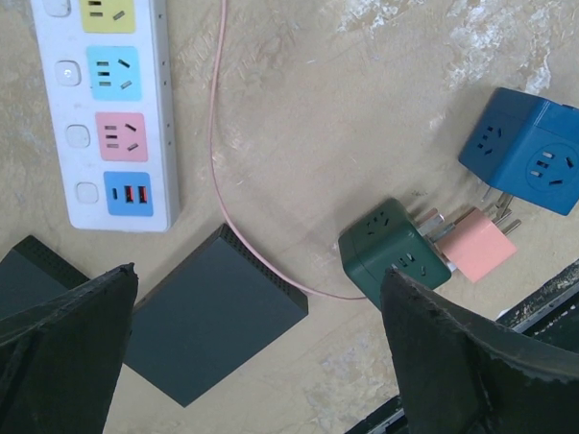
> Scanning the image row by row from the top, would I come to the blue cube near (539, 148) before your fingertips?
Yes
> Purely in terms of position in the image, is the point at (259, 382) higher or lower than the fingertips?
Lower
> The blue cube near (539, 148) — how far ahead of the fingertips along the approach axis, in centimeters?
About 10.8 cm
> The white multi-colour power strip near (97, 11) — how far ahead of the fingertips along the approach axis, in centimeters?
About 18.0 cm
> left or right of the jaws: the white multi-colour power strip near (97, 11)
Left
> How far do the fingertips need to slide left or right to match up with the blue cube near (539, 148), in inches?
Right: 6.4 in
